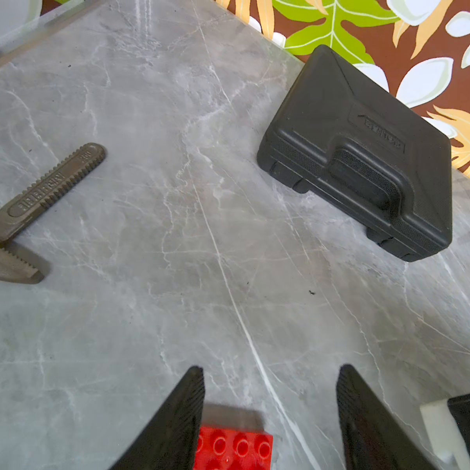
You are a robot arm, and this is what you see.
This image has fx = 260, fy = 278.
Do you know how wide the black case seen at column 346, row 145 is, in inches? 9 in
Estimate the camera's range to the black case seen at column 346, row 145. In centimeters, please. 28 cm
